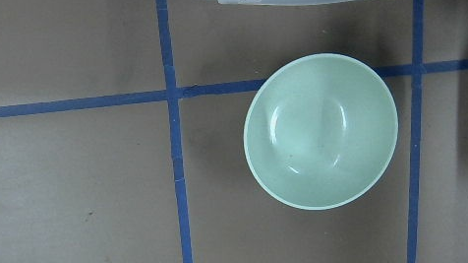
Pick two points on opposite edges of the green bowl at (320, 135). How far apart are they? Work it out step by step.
True span ≈ 13.4 cm
Edges: (264, 188), (377, 75)
Span in pixels = √((377 − 264)² + (188 − 75)²) = 160 px
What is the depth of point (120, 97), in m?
0.437
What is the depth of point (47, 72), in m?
0.429
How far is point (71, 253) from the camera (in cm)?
47.1
